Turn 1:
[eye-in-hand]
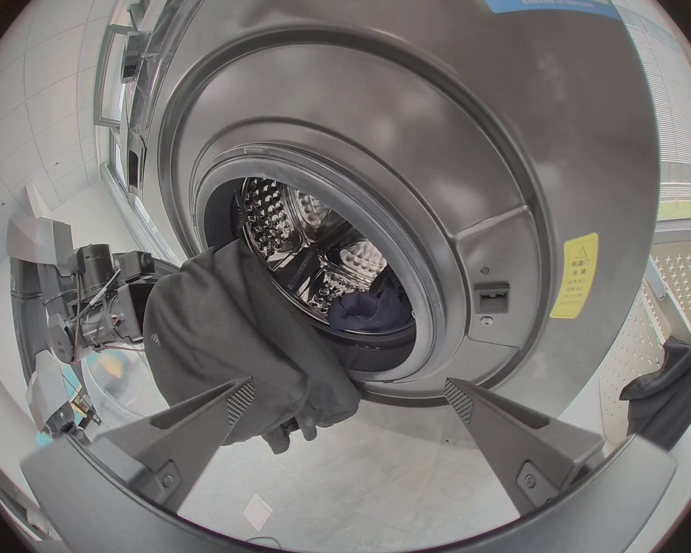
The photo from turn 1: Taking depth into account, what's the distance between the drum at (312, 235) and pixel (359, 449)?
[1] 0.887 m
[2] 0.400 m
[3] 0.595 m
3
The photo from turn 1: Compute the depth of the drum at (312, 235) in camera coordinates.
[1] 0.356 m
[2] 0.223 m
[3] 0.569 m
3
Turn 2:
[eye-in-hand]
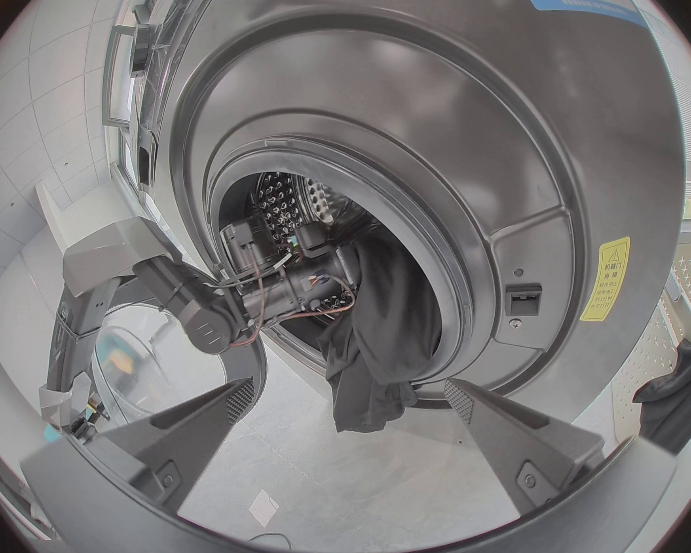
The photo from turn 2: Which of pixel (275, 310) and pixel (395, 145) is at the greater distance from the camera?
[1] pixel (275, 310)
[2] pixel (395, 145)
1
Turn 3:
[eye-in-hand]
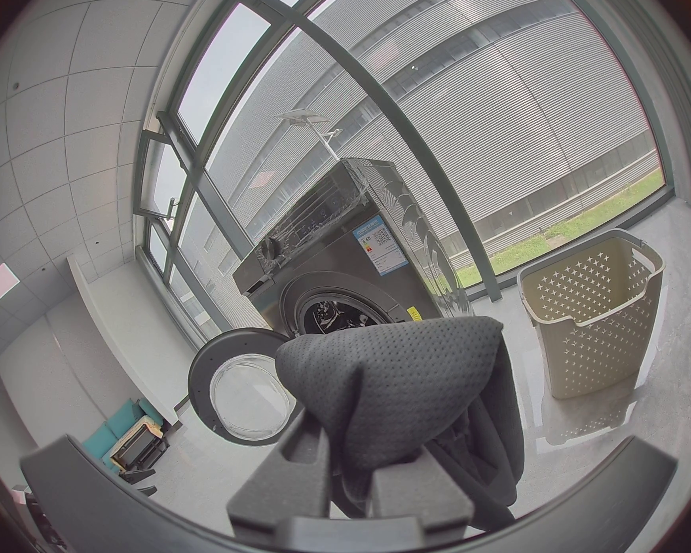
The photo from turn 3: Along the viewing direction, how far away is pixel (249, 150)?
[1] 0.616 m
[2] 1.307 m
2
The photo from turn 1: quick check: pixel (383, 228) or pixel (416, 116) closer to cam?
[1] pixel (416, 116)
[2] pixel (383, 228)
1
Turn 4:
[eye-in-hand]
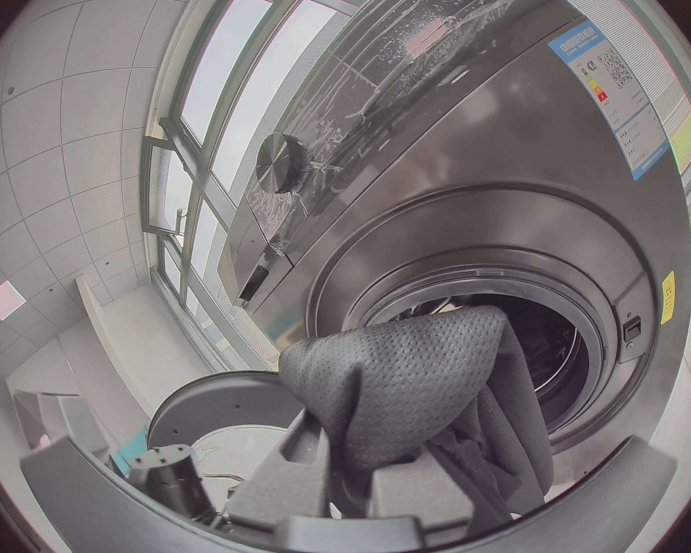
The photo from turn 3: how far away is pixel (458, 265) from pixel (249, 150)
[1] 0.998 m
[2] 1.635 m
2
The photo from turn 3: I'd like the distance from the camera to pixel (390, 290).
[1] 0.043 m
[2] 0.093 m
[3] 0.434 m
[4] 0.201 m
3
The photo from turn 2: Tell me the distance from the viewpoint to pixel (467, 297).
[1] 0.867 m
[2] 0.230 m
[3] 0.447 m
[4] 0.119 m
4
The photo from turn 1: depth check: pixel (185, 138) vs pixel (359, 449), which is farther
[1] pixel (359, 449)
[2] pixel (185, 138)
1
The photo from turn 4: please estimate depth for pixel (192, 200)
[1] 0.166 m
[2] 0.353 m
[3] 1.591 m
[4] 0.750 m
3
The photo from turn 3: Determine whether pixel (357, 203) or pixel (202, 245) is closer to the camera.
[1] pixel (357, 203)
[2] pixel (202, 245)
1
